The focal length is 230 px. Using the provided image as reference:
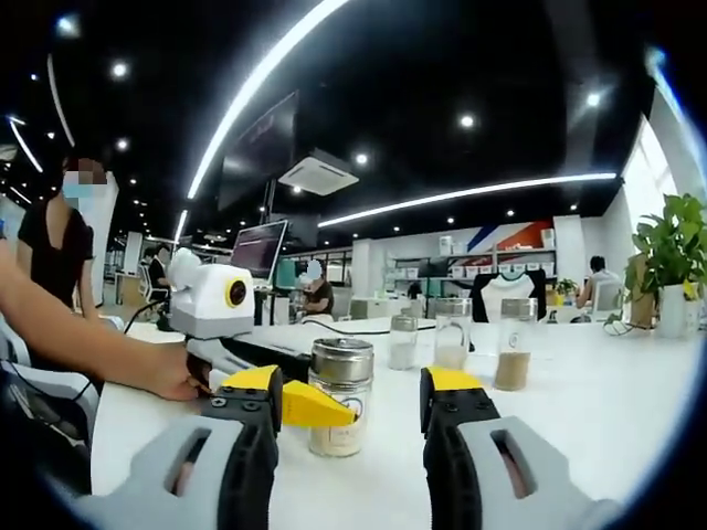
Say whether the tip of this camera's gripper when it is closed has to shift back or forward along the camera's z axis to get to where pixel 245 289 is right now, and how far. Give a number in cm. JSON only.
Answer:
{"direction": "forward", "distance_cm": 6.6}

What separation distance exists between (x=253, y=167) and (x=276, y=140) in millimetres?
159

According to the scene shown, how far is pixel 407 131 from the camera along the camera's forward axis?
2649 mm

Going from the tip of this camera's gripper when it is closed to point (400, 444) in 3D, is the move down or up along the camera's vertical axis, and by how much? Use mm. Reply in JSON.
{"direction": "down", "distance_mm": 90}

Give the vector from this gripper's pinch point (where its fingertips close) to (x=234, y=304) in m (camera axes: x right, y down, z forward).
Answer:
(-0.111, -0.022, 0.052)

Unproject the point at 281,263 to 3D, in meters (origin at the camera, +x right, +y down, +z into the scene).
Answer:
(-0.615, -0.011, 1.989)

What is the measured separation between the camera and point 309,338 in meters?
0.562

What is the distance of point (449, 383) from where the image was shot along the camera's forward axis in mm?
80

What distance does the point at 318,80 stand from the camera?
73.03 inches

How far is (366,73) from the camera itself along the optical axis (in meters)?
1.757

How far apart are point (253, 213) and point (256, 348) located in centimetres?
536.2

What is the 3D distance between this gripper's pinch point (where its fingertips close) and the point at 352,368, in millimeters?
17

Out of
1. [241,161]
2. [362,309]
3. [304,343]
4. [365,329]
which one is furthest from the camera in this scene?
[362,309]

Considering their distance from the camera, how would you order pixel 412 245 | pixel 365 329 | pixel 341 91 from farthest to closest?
pixel 412 245
pixel 341 91
pixel 365 329

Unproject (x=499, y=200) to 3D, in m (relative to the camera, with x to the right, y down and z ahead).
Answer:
(3.122, -1.351, 4.055)

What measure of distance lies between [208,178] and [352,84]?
126.25 inches

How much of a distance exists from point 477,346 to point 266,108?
3.014m

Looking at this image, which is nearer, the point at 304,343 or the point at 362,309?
the point at 304,343

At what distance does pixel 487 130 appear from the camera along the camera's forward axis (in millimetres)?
2290

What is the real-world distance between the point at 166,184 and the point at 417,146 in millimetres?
4870

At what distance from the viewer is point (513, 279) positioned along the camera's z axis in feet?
3.175

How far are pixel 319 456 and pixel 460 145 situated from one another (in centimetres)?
354.3

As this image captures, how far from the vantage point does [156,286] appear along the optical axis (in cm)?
249.4

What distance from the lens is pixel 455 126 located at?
2369mm

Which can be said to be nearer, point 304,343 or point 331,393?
point 331,393

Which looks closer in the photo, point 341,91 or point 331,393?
point 331,393

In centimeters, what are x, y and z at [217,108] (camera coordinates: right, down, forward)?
(-163.8, -190.7, 202.3)
